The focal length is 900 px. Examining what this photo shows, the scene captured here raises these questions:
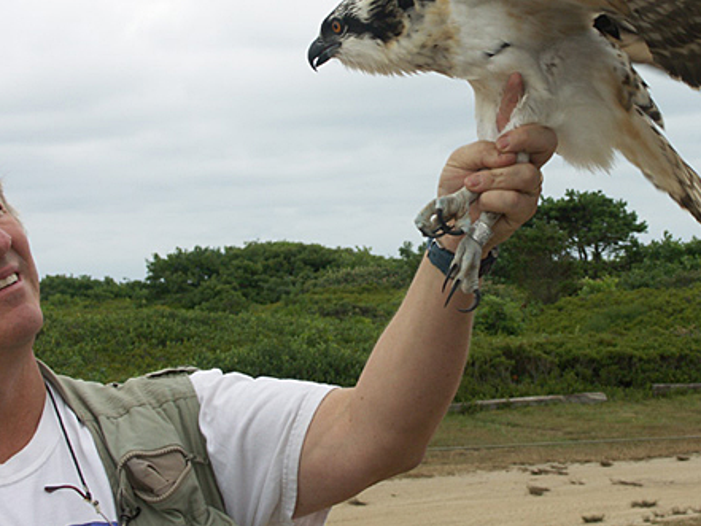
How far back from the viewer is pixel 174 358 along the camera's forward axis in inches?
555

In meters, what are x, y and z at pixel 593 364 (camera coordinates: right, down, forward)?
(3.95, 1.66, 14.37)

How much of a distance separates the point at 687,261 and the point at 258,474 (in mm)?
22041

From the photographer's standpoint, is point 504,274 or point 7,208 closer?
point 7,208

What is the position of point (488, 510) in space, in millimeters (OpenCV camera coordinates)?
(1321, 2356, 8571)

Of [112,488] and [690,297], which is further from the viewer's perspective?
[690,297]

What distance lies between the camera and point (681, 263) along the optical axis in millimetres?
22456

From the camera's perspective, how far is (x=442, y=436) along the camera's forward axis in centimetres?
1150

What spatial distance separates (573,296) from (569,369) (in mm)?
7201

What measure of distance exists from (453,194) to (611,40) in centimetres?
90

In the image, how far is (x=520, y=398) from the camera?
43.4 ft

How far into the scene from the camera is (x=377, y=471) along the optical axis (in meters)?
2.03

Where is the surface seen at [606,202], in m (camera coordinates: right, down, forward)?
(6.60, -1.55, 22.60)

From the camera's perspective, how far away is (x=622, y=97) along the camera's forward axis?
112 inches

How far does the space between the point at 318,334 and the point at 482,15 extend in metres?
12.4

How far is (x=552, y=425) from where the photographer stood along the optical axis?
12.0 meters

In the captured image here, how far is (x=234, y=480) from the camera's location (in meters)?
2.08

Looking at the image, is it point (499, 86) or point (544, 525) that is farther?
point (544, 525)

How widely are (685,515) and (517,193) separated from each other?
7.04m

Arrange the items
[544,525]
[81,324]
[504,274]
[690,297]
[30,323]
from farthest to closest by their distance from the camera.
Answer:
1. [504,274]
2. [690,297]
3. [81,324]
4. [544,525]
5. [30,323]

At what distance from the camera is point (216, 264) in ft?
75.5

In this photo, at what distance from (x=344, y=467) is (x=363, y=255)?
80.1ft

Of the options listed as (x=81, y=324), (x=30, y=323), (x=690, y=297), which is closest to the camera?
(x=30, y=323)
